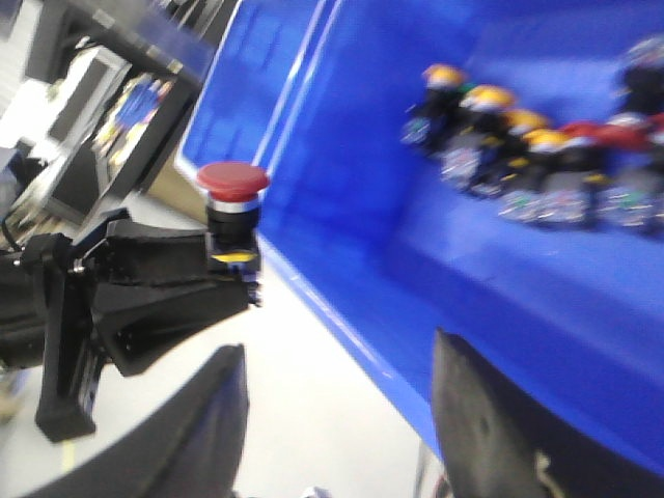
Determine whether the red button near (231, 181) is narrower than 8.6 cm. Yes.
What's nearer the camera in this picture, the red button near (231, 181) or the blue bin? The red button.
